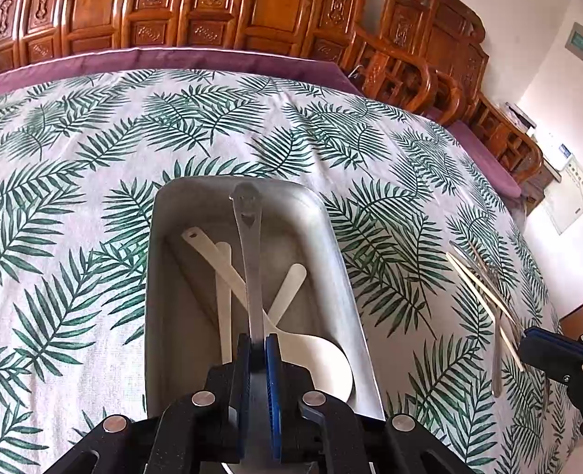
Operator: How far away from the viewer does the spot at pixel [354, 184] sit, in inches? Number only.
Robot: 13.4
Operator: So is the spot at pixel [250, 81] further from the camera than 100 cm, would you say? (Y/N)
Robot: N
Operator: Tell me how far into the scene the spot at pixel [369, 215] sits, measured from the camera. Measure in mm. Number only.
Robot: 312
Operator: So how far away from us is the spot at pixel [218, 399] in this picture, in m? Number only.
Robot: 0.075
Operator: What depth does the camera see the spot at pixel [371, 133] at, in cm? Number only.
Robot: 45.5
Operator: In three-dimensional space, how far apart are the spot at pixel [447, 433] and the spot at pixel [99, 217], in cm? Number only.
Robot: 36.5
